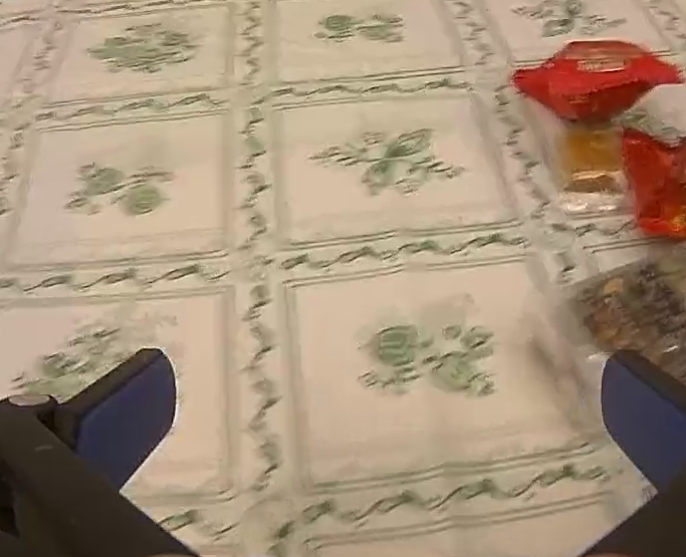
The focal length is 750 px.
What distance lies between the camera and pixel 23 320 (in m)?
0.237

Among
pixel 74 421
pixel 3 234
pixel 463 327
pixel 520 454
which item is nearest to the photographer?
pixel 74 421

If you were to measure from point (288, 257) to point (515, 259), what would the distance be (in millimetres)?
76

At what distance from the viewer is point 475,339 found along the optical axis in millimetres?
229

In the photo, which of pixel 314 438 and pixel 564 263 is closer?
pixel 314 438

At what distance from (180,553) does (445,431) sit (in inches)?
5.86

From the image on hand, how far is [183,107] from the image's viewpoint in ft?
0.993

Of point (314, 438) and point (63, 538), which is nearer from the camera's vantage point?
point (63, 538)

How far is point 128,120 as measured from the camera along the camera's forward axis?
0.299m

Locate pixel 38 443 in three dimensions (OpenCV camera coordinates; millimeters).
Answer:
(-38, 21, 87)

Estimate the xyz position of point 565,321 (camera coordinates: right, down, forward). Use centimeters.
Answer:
(6.4, 1.3, 21.0)

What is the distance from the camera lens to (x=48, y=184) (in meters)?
0.279

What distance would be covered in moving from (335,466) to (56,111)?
7.87 inches

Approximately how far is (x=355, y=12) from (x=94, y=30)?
0.130 metres

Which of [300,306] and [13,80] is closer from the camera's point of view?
[300,306]

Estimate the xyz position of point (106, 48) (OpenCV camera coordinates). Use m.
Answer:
(-0.114, -0.107, 0.334)

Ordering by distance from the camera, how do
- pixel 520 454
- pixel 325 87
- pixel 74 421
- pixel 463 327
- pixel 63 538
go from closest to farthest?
pixel 63 538
pixel 74 421
pixel 520 454
pixel 463 327
pixel 325 87

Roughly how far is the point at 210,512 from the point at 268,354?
0.054 metres

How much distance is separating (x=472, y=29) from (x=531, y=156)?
0.087 meters

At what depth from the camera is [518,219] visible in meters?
0.260

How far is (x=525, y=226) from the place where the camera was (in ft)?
0.843

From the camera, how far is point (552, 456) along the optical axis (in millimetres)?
203

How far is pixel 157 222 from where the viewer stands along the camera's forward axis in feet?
0.868
